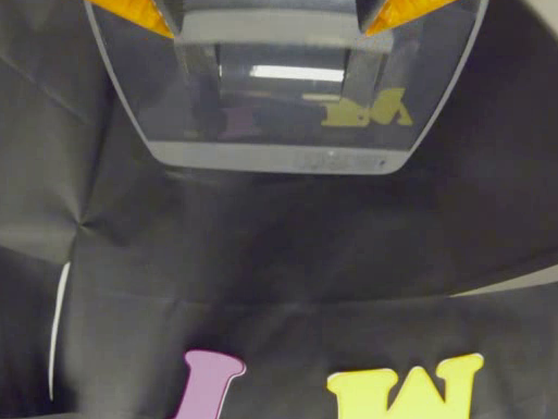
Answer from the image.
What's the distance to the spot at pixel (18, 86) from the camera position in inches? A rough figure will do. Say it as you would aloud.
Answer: Nineteen inches
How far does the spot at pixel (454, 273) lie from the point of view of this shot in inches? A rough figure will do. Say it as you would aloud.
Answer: Thirty inches
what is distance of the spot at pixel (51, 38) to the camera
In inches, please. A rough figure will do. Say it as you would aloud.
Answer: Twenty-one inches
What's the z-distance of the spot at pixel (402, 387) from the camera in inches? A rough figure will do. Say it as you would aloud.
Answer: Twenty-five inches
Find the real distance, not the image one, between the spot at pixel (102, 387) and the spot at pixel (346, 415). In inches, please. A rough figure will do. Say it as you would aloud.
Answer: Twenty-one inches
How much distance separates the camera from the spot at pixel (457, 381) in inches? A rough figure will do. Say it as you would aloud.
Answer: Twenty-five inches
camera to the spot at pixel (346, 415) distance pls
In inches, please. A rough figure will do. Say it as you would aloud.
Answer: Twenty-four inches
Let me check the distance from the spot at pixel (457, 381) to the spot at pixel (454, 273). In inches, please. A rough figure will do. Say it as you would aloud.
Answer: Twelve inches
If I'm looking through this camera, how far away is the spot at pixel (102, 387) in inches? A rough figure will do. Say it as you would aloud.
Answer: Twenty-five inches
